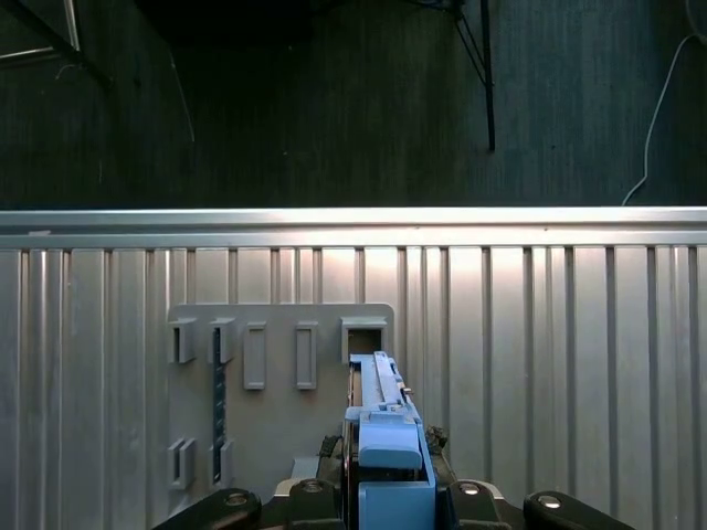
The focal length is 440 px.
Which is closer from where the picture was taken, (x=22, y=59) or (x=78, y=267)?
(x=78, y=267)

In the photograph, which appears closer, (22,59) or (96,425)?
(96,425)

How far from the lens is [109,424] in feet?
1.34

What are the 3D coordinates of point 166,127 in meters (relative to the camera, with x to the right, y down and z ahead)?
(-0.541, -0.412, 1.253)

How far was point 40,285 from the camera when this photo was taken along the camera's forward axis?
0.41 meters

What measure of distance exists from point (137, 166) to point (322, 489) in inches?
52.89

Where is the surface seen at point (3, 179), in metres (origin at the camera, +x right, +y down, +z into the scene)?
(-1.011, -0.263, 1.248)

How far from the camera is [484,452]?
0.41 metres

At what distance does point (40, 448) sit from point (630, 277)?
0.58 m

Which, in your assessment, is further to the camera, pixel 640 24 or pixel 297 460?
pixel 640 24

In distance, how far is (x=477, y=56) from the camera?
1.17 meters

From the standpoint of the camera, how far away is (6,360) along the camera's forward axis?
0.41 meters

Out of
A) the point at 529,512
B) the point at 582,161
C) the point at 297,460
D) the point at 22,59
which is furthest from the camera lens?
the point at 582,161

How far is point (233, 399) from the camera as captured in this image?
399 mm

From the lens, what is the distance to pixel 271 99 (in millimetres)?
1253

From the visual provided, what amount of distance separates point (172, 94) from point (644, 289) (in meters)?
1.28

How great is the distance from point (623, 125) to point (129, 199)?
56.92 inches

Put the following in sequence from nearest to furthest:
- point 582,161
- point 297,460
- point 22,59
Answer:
point 297,460, point 22,59, point 582,161

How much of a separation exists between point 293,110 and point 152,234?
0.94 metres

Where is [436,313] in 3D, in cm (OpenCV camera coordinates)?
(7.8, 4.0, 41.2)

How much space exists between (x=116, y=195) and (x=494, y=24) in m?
1.20

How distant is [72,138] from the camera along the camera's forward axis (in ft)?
4.11

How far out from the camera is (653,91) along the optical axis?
126.4 cm
